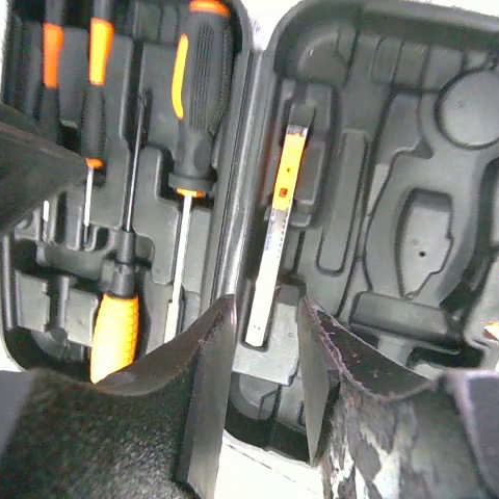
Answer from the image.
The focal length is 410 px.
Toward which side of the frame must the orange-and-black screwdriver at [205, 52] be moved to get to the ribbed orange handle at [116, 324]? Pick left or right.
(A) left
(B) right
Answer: A
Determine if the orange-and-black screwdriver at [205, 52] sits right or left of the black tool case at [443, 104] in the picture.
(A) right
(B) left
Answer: B
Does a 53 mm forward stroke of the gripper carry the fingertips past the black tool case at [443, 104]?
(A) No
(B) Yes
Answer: A
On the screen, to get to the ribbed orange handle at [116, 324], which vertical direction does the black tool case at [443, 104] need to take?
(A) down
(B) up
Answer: A
